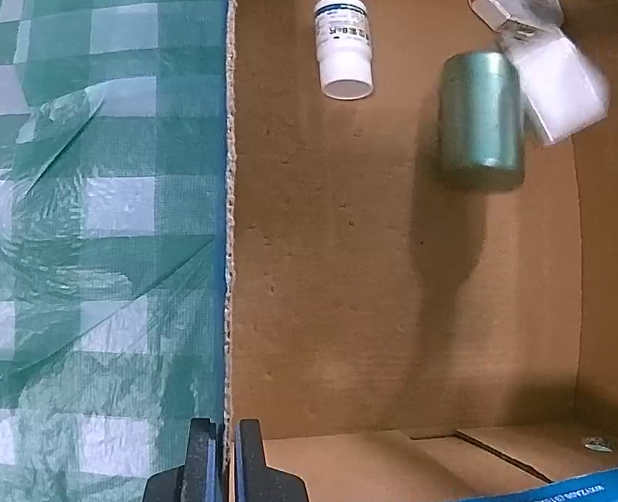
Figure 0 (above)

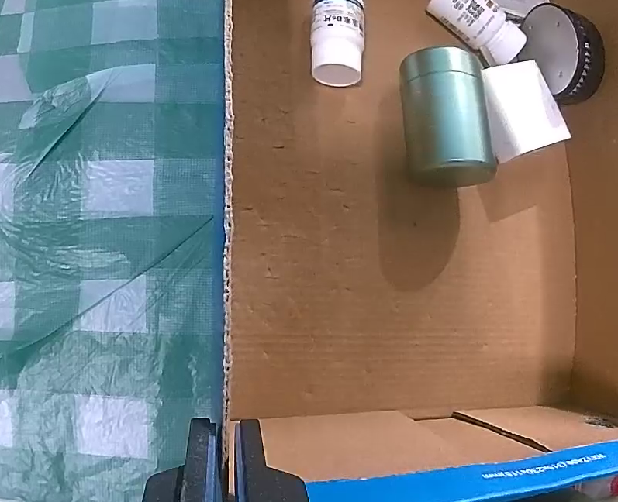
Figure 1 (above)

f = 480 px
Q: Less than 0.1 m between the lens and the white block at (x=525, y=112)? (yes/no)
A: No.
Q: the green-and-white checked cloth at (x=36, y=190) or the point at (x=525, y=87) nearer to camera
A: The green-and-white checked cloth at (x=36, y=190).
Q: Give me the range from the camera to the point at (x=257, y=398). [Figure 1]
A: 0.215 m.
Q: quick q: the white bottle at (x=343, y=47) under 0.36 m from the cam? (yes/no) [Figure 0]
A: Yes.
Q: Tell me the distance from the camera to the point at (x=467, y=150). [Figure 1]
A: 0.209 m.
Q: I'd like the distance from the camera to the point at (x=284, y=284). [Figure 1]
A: 0.224 m.
